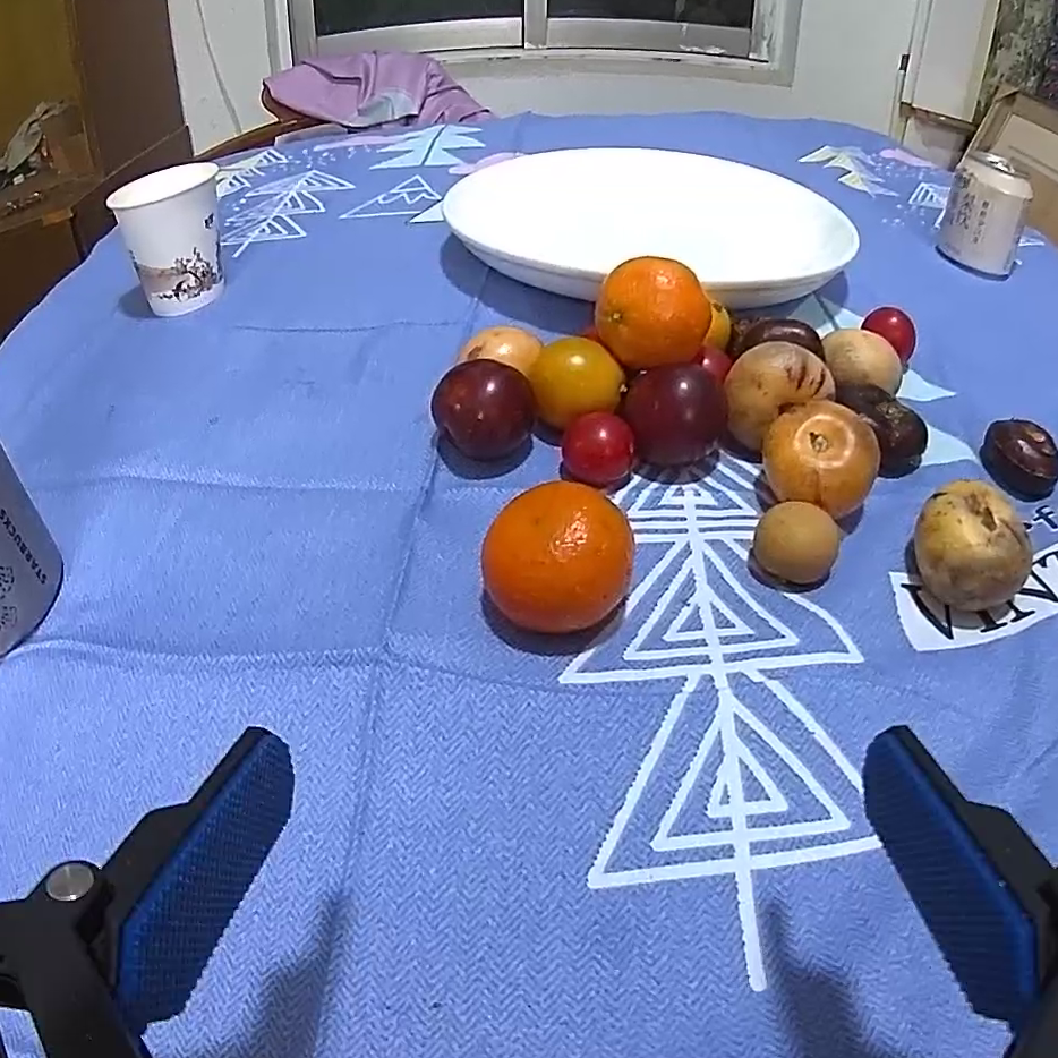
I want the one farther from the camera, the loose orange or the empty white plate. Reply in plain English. Of the loose orange and the empty white plate, the more distant from the viewpoint is the empty white plate.
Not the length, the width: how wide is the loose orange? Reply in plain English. The estimated width of the loose orange is 44 mm.
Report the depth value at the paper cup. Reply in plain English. From the lens, the paper cup is about 339 mm away.
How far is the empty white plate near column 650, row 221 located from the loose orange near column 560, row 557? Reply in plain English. The estimated distance from the loose orange to the empty white plate is 334 mm.
